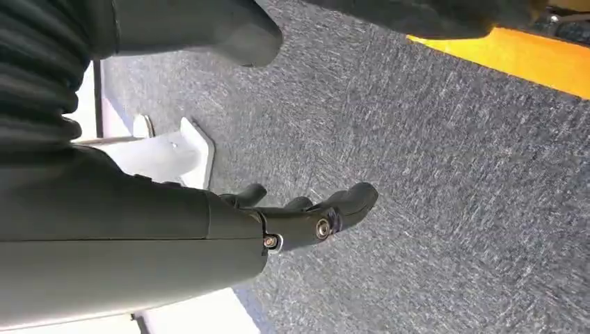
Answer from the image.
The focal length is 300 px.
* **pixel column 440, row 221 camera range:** 53 cm
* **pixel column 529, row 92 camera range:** 41 cm
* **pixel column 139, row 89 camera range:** 153 cm
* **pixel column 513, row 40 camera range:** 42 cm
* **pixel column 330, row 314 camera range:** 79 cm
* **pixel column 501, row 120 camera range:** 44 cm
